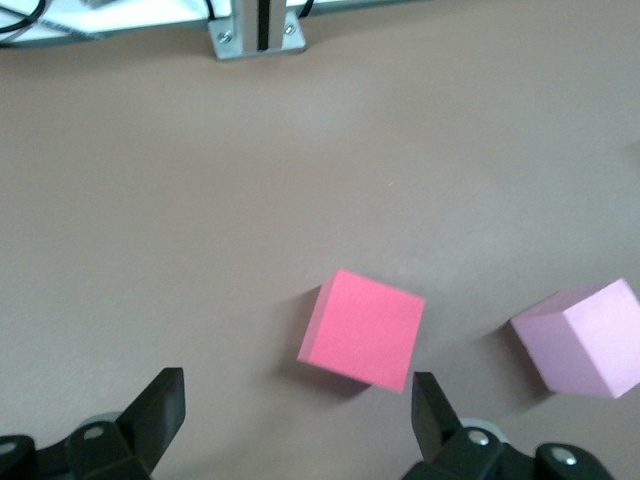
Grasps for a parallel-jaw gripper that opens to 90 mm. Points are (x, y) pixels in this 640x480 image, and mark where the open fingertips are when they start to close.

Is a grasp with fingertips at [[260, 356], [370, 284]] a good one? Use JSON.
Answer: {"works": false, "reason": "slips"}

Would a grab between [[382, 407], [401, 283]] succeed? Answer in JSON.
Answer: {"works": true}

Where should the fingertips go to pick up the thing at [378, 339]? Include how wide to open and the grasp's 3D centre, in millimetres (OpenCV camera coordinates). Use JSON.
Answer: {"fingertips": [[343, 399], [388, 277]], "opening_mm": 89, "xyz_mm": [30, 62, 265]}

